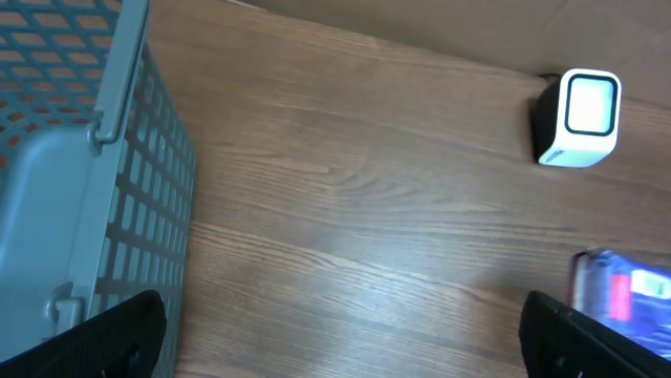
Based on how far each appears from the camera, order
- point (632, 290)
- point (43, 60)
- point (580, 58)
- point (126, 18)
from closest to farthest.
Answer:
point (126, 18), point (632, 290), point (43, 60), point (580, 58)

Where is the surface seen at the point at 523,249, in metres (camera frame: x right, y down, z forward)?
(0.267, 0.084, 0.484)

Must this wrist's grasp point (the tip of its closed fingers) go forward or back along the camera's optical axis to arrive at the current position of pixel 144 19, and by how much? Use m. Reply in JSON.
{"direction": "forward", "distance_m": 0.145}

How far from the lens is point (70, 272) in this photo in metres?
0.186

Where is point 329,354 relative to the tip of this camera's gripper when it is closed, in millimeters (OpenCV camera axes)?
(-8, 173, 332)

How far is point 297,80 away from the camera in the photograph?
550 mm

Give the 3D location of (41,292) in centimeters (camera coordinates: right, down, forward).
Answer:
(-36.9, 12.7, 42.0)

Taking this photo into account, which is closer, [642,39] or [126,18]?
[126,18]

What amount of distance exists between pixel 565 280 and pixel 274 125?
47.7 cm

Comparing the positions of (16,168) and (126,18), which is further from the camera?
(16,168)

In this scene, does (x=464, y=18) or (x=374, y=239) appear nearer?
(x=374, y=239)

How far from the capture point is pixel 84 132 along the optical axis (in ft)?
1.597

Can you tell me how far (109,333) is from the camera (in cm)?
7.3

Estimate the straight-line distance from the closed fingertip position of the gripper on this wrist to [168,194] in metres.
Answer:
0.314

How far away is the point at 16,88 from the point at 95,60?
4.42 inches

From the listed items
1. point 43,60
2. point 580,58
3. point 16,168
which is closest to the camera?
point 43,60

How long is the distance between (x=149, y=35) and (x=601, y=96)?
2.302 feet

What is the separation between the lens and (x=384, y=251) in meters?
0.471

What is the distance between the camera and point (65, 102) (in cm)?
43.8

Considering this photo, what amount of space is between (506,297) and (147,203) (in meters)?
0.451

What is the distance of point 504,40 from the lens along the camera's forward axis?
21.13 inches

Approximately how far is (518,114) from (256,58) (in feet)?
1.442

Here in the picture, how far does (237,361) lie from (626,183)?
2.054 feet

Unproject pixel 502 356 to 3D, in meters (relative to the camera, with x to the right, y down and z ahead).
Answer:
(0.215, 0.215, 0.438)

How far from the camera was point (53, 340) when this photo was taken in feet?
0.217

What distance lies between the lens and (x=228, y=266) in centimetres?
45.4

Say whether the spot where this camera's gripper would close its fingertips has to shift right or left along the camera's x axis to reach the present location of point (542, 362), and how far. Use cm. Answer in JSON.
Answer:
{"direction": "right", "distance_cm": 5.0}
